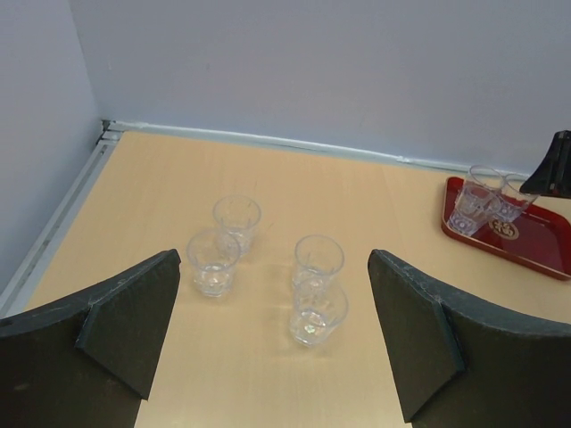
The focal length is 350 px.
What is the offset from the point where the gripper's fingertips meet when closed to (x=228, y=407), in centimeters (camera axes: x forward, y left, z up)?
(21.7, 5.7, -18.3)

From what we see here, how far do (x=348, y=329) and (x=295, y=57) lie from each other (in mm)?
448

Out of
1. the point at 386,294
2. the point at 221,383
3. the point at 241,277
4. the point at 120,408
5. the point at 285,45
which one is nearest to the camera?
the point at 120,408

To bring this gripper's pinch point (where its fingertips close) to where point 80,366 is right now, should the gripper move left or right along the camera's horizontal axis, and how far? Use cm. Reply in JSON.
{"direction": "left", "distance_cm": 4.2}

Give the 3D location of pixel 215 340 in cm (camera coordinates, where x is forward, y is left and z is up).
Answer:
(41.2, 8.6, -14.3)

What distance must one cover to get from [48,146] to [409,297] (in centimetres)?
59.0

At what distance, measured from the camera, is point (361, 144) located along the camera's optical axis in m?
0.727

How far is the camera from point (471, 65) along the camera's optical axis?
60.2 centimetres

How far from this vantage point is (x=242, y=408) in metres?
0.368

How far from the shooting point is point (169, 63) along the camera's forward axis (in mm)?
604

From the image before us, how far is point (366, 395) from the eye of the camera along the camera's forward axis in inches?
15.64

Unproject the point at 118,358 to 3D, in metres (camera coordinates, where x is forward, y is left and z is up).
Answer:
(0.097, 0.048, -0.039)

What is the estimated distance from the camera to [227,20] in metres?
0.551

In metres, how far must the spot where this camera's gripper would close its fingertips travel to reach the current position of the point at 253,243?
0.374

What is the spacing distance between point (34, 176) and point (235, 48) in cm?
36.7

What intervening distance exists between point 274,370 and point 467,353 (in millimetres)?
363

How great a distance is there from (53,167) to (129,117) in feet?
0.635

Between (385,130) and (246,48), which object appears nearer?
(246,48)

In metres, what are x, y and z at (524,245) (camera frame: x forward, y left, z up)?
(0.607, -0.415, -0.047)

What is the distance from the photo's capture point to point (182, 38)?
57.2cm

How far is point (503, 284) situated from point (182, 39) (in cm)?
65.1

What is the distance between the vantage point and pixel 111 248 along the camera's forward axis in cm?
47.5

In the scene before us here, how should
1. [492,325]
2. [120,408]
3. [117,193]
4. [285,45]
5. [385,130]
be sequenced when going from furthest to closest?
[385,130]
[285,45]
[117,193]
[120,408]
[492,325]

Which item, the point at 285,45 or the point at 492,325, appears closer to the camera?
the point at 492,325

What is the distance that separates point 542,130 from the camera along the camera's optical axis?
2.295ft

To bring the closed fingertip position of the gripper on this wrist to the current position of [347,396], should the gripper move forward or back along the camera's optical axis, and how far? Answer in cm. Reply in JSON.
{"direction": "forward", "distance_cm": 24.4}

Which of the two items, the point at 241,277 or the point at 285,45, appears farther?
the point at 285,45
